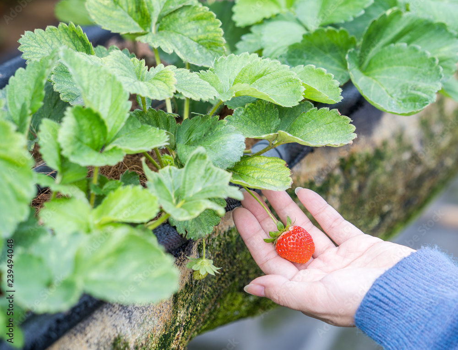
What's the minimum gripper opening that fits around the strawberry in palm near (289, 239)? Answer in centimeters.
~2.5 cm.
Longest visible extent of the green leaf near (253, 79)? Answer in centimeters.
~7.4 cm.
